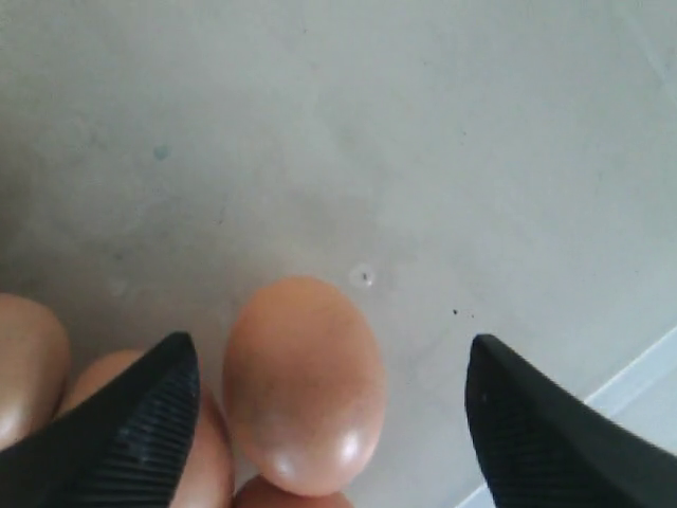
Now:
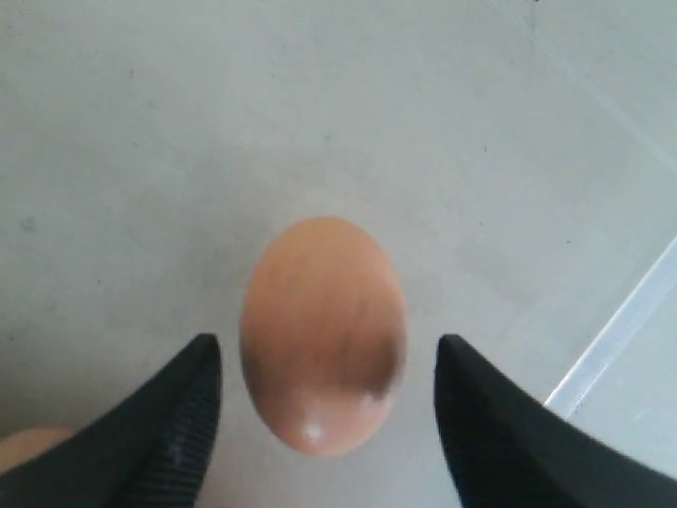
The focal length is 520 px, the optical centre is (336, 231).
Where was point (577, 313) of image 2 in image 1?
[630, 331]
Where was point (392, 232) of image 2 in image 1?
[491, 225]
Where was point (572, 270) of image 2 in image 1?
[637, 292]
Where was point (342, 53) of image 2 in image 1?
[491, 43]
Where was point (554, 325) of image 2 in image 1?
[608, 338]
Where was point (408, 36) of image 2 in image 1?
[556, 40]
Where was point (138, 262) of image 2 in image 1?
[252, 206]
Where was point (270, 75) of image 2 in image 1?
[418, 49]
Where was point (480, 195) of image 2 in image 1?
[578, 207]
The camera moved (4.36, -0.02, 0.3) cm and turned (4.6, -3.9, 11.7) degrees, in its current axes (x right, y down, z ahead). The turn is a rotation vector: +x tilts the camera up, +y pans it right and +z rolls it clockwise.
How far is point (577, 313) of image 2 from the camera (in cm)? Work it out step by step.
In image 1: (630, 331)
Lens distortion: small
Without the rotation = (630, 331) rotated by (-4.6, 3.9, -11.7) degrees = (703, 311)
Disparity in x = 703 - 577 = 126 px
Pixels from centre = 703 - 336 = 367 px
Depth = (focal length · move right - pixels from centre · move ahead) / disparity = (520 · 4.36 - 367 · 0.3) / 126 = (2267.2 - 110.1) / 126 = 2157.1 / 126 = 17.1 cm
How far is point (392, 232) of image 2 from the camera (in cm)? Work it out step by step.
In image 1: (491, 225)
Lens distortion: small
Without the rotation = (491, 225) rotated by (-4.6, 3.9, -11.7) degrees = (530, 231)
Disparity in x = 530 - 392 = 138 px
Pixels from centre = 530 - 336 = 194 px
Depth = (focal length · move right - pixels from centre · move ahead) / disparity = (520 · 4.36 - 194 · 0.3) / 138 = (2267.2 - 58.2) / 138 = 2209 / 138 = 16.0 cm
